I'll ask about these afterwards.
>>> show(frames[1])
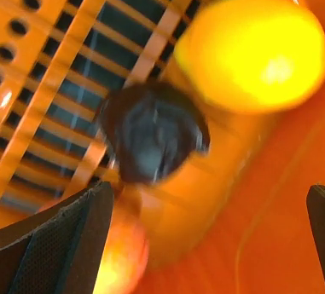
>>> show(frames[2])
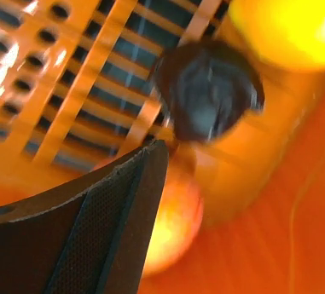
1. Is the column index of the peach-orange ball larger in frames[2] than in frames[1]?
yes
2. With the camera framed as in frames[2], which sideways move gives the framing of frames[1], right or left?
right
